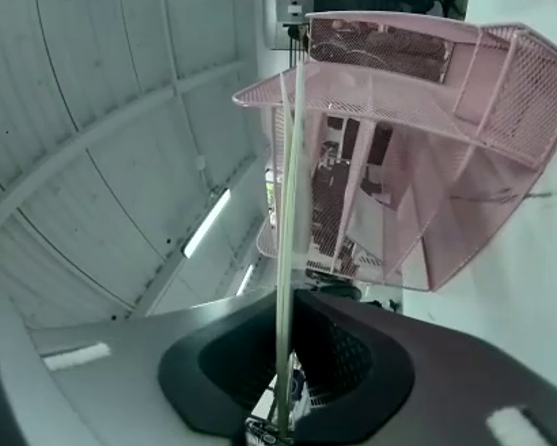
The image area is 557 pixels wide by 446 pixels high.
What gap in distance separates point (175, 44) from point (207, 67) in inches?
23.72

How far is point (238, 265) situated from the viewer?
4.790 meters

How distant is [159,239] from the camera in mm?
2481

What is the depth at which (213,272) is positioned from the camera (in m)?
4.059

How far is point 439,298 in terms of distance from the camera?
0.265 metres

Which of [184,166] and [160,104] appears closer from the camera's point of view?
[160,104]

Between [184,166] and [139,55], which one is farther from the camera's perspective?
[184,166]

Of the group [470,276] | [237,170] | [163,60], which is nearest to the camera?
[470,276]

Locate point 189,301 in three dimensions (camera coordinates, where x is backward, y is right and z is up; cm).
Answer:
(-345.3, -154.4, -137.8)

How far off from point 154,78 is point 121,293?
7.641ft

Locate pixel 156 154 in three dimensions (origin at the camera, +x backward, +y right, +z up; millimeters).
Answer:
(-2054, -1364, 721)

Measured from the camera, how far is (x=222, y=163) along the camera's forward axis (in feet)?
10.852

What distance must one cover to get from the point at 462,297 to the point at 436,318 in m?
0.071

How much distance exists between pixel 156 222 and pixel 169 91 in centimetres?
149.0

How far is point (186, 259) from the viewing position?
277.2 cm

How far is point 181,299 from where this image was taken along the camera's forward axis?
3.223 m

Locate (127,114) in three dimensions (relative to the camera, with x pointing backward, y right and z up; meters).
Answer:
(-1.391, -1.297, 0.854)

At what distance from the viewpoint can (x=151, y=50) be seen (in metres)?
1.432

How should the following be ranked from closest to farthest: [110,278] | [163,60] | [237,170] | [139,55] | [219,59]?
1. [139,55]
2. [163,60]
3. [110,278]
4. [219,59]
5. [237,170]

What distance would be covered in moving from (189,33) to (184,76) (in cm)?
52.5

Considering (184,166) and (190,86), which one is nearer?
(190,86)

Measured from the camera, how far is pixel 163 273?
2.570 metres

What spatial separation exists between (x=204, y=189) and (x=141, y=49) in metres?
2.046
